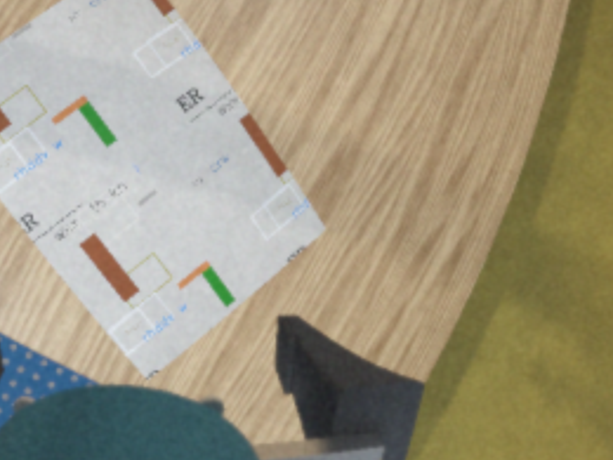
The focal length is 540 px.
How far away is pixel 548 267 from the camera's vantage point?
2.214 feet

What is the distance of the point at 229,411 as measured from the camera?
0.471 m

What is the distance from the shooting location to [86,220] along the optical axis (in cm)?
39.3

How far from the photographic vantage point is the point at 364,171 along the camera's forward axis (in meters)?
0.516

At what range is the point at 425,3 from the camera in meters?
0.544

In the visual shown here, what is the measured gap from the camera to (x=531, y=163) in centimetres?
78.8

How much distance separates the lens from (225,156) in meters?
0.446

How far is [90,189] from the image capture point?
0.393 meters
